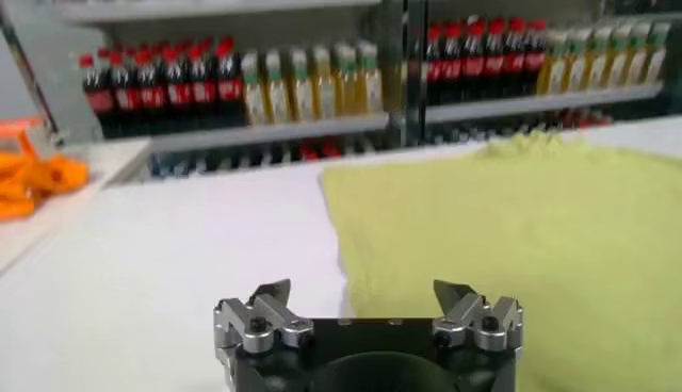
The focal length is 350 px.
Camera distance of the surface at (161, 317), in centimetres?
approx. 28.1 centimetres
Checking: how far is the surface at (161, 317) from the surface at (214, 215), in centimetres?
approx. 14.5 centimetres
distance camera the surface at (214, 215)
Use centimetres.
approx. 40.3 centimetres
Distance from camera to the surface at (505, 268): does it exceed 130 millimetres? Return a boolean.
true
